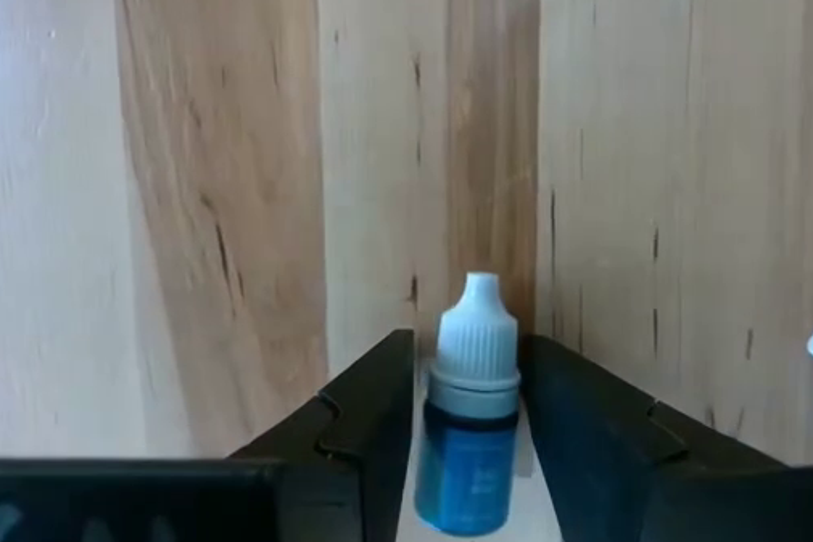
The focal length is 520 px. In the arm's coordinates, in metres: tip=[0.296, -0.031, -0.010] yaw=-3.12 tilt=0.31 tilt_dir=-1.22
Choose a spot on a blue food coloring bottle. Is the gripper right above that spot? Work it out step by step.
Blue food coloring bottle: at (467, 433)
Where the gripper would land: (480, 359)
Error right in the image ≈ -0.001 m
Error up in the image ≈ -0.007 m
Image right, in the arm's axes = (cos(yaw), sin(yaw)) = (cos(-3.12), sin(-3.12)) = (-1.000, -0.022)
Image up, in the arm's axes = (-sin(yaw), cos(yaw)) = (0.022, -1.000)
Move = error right × image right + error up × image up = -0.001 × (-1.000, -0.022) + (-0.007) × (0.022, -1.000) = (0.001, 0.007) m
Target = tip + move = (0.296, -0.031) + (0.001, 0.007) = (0.297, -0.024) m
Length of the move = √(0.001² + 0.007²) = 0.007 m
Lined up (within 0.02 m)? 0.007 < 0.02, so yes
